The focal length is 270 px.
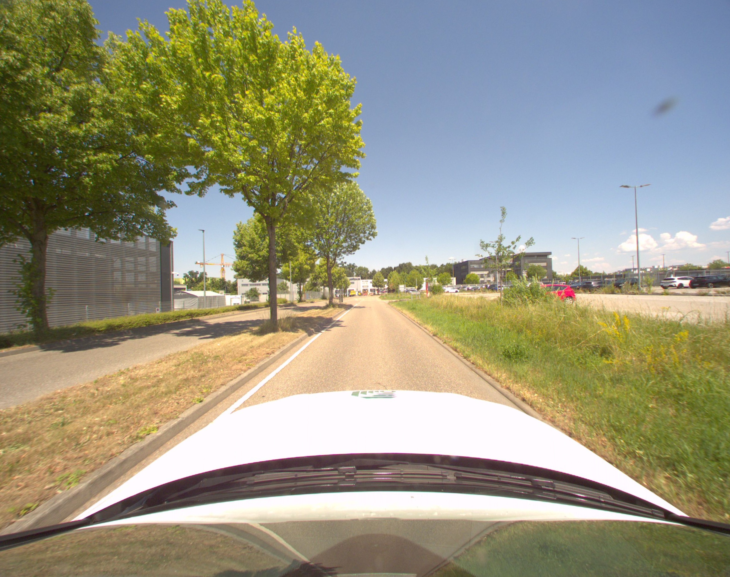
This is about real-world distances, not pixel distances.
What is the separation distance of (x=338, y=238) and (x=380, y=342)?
13488 mm

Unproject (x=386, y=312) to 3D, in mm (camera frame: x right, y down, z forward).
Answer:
(1160, 1762, 19200)

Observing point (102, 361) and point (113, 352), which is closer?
point (102, 361)

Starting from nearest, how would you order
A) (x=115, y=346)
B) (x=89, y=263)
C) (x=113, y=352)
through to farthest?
(x=113, y=352)
(x=115, y=346)
(x=89, y=263)

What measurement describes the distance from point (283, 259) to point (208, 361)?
21.3 m

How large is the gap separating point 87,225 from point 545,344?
1414 cm

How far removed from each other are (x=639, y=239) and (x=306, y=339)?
3270 centimetres

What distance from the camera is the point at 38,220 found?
7.99 meters

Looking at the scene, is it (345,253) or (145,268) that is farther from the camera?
(145,268)

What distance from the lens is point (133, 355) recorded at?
678cm

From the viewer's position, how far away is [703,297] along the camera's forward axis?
1827 centimetres

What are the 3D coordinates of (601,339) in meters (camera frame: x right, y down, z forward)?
(4.19, 0.93, 4.94)

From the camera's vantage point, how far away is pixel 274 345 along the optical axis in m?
6.96

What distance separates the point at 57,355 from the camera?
6730 millimetres

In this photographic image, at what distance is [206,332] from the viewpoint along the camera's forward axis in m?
10.2

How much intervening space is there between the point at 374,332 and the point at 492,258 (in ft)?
22.3

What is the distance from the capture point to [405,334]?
30.6 feet

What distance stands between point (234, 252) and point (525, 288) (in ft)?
72.4

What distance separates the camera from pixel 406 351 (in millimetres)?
6728

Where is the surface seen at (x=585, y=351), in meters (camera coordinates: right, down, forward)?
(3.89, 1.15, 4.93)

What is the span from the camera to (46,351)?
7174 millimetres

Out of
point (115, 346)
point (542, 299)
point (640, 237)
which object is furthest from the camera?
point (640, 237)

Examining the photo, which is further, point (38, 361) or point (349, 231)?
point (349, 231)
